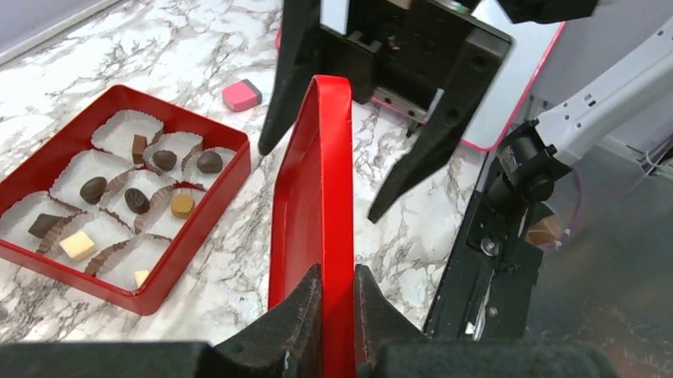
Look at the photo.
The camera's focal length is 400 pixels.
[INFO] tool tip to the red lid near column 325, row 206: 3.2 cm.
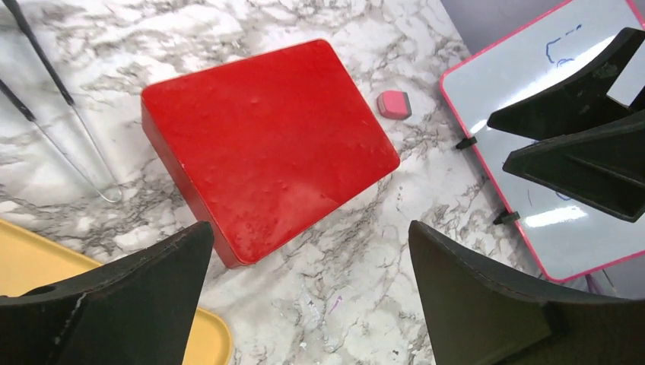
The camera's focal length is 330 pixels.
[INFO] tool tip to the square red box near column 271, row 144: 22.1 cm.
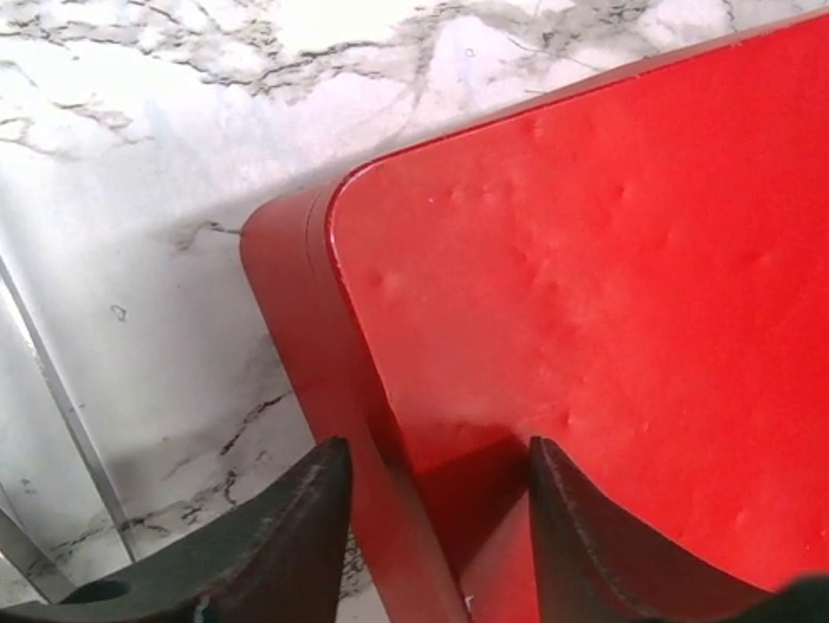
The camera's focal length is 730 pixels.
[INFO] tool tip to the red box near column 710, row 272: 7.8 cm.
